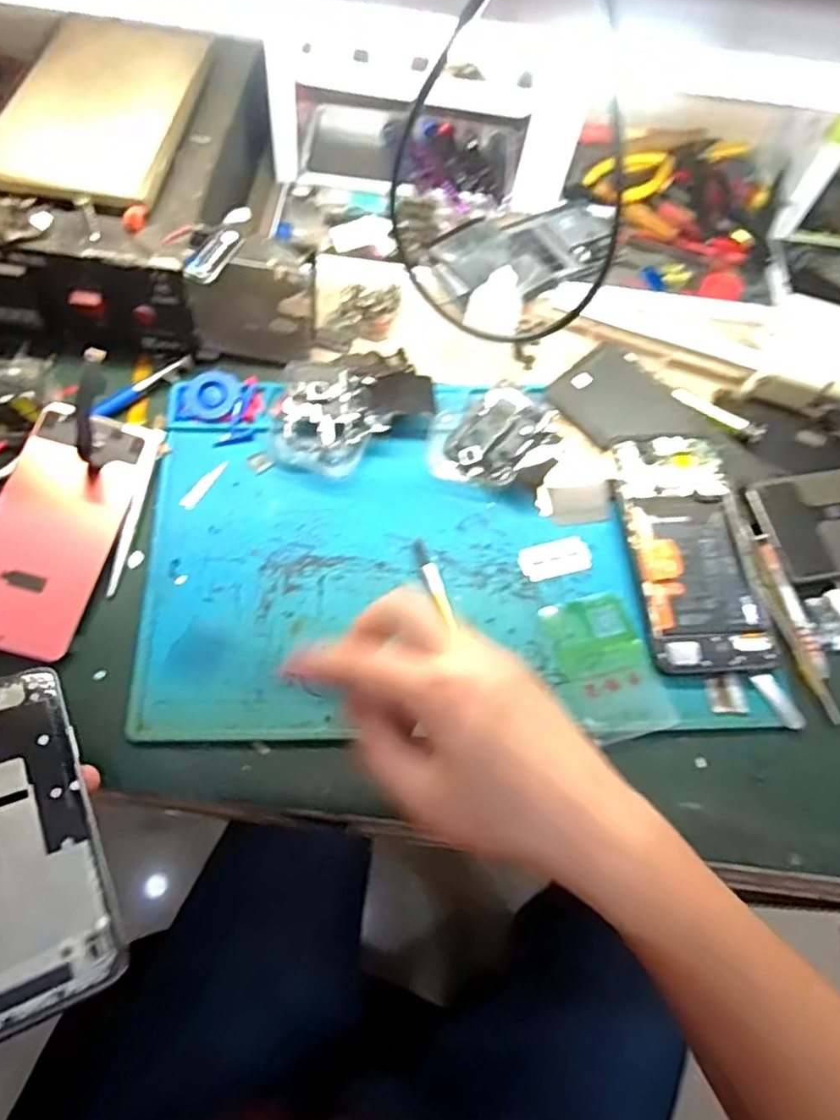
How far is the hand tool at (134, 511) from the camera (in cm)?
42.2
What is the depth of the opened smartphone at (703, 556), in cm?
42.0
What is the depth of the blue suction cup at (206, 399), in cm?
45.5
